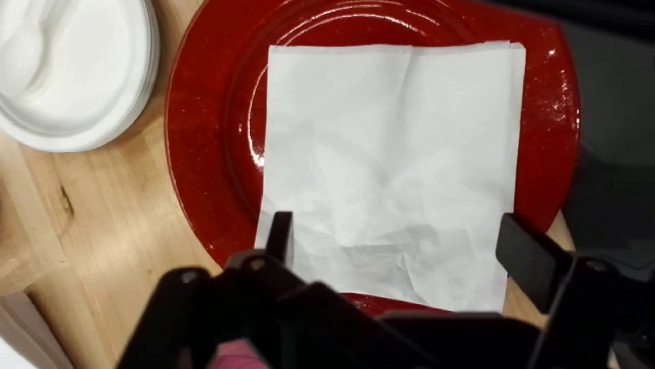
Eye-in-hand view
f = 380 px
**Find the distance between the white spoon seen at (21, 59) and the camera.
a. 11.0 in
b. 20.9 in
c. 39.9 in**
a. 11.0 in

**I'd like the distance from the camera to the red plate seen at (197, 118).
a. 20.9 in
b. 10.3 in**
b. 10.3 in

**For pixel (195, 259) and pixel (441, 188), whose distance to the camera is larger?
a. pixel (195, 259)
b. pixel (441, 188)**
a. pixel (195, 259)

